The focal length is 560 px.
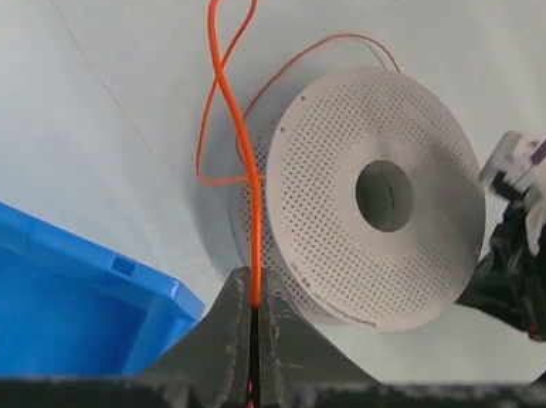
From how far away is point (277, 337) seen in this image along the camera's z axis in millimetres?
96

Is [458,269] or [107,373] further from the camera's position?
[458,269]

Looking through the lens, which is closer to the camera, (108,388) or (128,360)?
(108,388)

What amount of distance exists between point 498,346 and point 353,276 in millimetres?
231

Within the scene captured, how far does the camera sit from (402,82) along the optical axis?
0.439 m

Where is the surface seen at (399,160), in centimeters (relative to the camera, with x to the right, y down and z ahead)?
(9.6, -3.3, 42.7)

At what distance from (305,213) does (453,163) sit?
0.478 feet

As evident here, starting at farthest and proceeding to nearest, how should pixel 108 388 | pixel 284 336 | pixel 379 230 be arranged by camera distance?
pixel 379 230
pixel 284 336
pixel 108 388

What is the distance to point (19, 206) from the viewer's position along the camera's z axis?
14.29 inches

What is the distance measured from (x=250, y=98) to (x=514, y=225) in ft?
0.738

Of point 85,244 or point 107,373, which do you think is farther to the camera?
point 107,373

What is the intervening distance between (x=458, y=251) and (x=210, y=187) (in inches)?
7.95

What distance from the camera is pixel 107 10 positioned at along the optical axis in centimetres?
41.0

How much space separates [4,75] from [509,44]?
1.647 feet

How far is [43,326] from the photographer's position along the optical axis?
0.357 meters

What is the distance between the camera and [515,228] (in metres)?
0.408

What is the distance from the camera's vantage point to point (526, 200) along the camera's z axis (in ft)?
1.255

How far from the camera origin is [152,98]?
41.6 cm

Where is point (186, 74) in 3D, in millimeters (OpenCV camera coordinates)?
(-67, -101, 431)

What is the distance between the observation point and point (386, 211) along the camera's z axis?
0.442m

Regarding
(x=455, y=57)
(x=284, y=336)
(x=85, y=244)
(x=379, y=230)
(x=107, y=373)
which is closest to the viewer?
(x=284, y=336)

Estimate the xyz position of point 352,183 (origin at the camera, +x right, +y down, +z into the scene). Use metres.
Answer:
(0.058, -0.015, 0.406)

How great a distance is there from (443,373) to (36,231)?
1.258 feet
